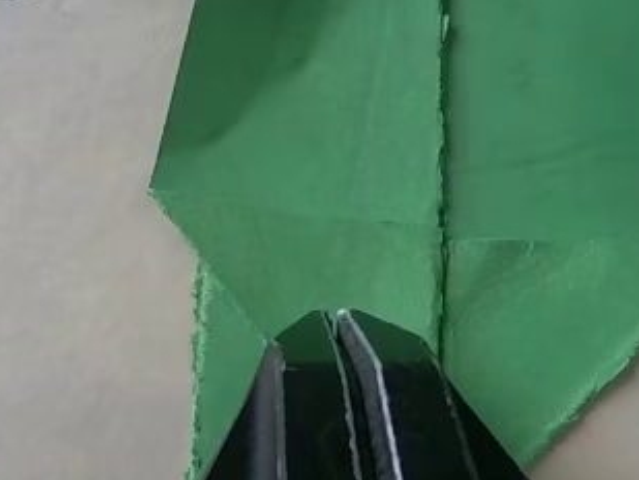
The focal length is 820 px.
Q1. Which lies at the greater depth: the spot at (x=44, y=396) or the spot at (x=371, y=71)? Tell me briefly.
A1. the spot at (x=371, y=71)

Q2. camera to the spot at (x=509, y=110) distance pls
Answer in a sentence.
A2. The spot at (x=509, y=110) sits about 12 cm away.

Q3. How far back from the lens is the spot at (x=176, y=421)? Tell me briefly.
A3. About 10 cm.

